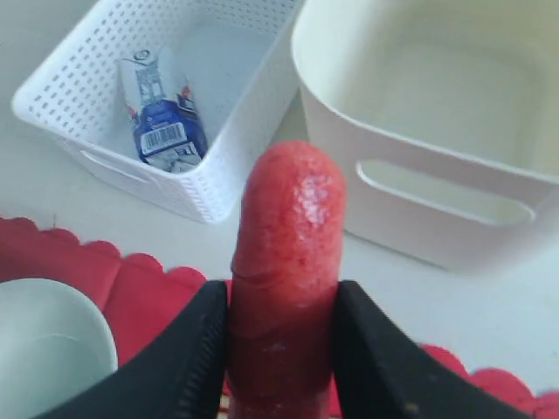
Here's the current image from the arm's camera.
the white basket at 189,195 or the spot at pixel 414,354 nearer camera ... The spot at pixel 414,354
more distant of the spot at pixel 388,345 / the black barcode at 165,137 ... The black barcode at 165,137
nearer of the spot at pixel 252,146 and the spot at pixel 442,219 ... The spot at pixel 442,219
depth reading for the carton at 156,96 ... 32.5 centimetres
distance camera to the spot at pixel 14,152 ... 38.6 centimetres
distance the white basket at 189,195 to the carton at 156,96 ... 9.8 centimetres
